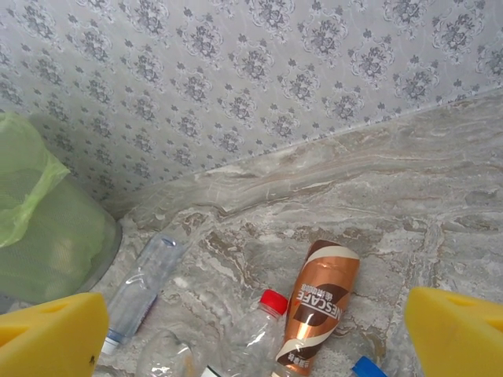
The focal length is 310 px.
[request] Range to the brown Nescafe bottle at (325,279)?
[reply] 32.0 cm
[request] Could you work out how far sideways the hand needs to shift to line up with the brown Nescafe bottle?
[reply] 7.6 cm to the right
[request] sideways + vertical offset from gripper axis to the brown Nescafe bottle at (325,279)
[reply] 7.6 cm to the right, then 15.0 cm down
